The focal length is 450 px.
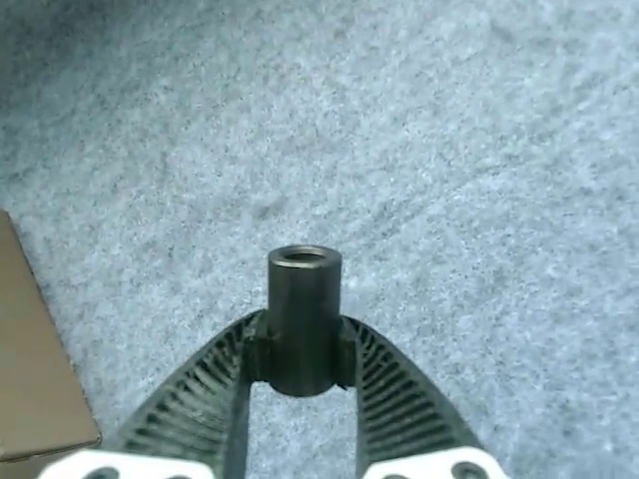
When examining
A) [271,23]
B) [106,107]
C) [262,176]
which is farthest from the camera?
[106,107]

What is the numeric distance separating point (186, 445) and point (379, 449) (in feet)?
0.11

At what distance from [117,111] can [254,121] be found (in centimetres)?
8.8

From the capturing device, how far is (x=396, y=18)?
21.0cm

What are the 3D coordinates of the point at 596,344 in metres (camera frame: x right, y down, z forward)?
(0.090, 0.036, 0.154)

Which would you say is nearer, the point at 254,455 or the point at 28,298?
the point at 254,455

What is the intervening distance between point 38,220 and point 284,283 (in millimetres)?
203

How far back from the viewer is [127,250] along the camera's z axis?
224 millimetres

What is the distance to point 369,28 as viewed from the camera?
0.21m

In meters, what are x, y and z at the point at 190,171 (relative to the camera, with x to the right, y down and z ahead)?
(-0.070, -0.034, 0.224)

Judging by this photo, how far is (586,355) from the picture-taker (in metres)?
0.15

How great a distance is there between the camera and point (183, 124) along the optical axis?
0.23 metres

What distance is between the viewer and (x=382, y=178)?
19.2cm

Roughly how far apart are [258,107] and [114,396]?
15.1 cm

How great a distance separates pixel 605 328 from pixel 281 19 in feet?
0.66

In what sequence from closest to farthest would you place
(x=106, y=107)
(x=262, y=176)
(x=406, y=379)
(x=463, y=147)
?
(x=406, y=379) < (x=463, y=147) < (x=262, y=176) < (x=106, y=107)

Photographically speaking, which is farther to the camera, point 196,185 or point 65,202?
point 65,202

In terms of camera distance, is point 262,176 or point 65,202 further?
point 65,202

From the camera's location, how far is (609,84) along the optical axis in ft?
0.57

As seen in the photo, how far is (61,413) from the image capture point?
0.636ft

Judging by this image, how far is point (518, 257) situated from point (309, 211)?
8.7 centimetres

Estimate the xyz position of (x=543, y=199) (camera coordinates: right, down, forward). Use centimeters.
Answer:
(8.0, -1.6, 17.1)

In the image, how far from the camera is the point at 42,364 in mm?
204
